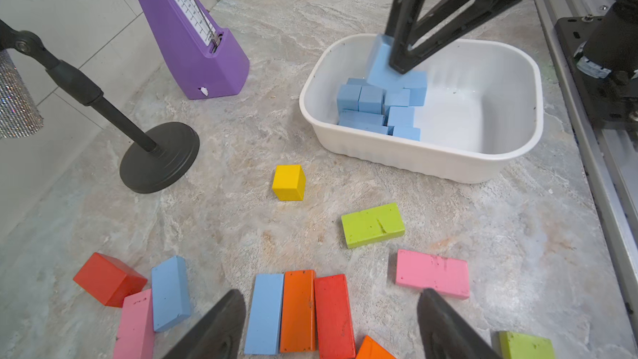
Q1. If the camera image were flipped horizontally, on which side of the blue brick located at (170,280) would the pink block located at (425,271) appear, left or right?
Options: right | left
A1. left

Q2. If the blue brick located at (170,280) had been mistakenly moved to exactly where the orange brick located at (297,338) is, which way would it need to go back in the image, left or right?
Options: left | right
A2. left

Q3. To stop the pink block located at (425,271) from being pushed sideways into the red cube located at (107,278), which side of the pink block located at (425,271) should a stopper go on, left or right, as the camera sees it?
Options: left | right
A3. left

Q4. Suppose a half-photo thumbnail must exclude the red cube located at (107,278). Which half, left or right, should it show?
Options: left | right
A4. right

